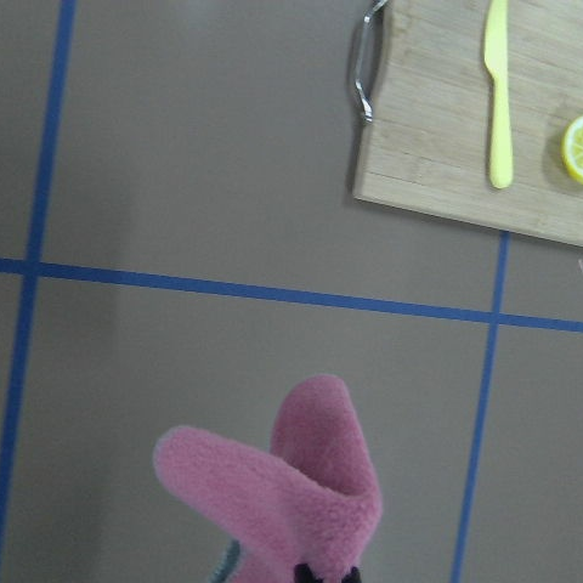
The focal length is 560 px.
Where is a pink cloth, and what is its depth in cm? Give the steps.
Location: (303, 503)
Opposite edges: (214, 521), (370, 463)
Span in the image = √((370 - 214)² + (521 - 463)²) = 166 px
True span ≈ 4.8 cm
Depth = focal length · true span / span in the image = 560 · 4.8 / 166 = 16.2 cm
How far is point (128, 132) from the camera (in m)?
0.417
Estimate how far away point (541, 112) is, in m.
0.514
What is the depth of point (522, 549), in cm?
55.4
